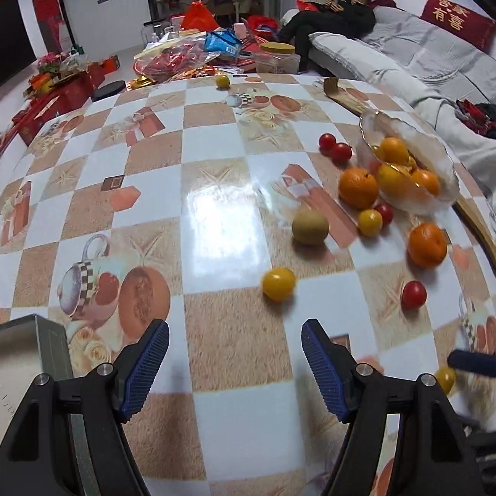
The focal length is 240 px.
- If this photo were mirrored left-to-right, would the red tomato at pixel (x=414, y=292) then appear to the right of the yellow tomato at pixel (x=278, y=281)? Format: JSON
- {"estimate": "no"}
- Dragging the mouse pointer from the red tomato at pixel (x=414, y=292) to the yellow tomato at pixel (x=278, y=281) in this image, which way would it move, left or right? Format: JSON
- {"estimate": "left"}
